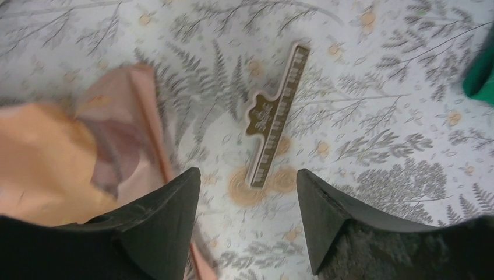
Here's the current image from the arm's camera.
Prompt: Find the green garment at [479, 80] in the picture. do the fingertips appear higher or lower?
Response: lower

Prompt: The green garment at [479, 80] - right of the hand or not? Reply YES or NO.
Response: YES

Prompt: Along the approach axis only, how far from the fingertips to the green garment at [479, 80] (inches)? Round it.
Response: 5

